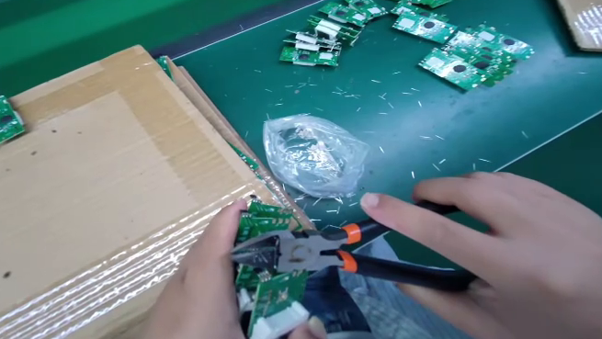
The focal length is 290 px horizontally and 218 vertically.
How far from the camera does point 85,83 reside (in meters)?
0.272

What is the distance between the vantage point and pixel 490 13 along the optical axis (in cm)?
37.4

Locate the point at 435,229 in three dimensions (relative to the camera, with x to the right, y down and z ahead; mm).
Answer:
(56, 31, 148)

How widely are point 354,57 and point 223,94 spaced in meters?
0.177

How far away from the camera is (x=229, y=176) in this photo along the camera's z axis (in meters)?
0.257

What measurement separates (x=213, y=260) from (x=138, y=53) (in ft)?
0.990

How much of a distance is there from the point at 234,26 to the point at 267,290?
0.396 meters

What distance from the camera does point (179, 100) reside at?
0.888ft

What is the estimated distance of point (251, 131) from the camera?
0.319 metres

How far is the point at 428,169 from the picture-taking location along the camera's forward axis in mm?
324

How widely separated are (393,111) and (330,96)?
7.3 centimetres

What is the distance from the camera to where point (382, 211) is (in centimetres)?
15.7

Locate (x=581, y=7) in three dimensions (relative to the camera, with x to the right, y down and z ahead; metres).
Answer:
(0.360, -0.278, 0.370)

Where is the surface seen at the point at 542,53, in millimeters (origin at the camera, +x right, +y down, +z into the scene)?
(295, -192, 366)

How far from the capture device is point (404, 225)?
0.506 feet

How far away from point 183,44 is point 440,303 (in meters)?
0.415

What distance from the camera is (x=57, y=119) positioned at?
26.4 centimetres
